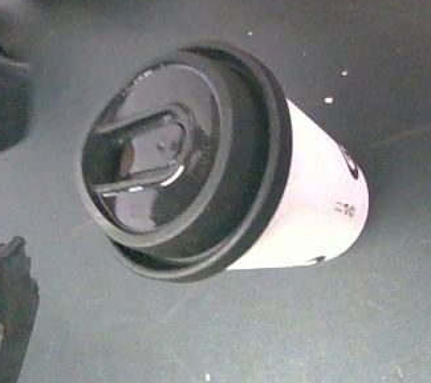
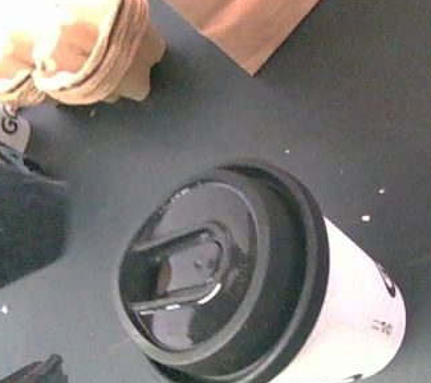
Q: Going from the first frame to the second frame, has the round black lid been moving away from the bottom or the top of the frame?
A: the top
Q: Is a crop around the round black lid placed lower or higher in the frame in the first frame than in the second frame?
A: higher
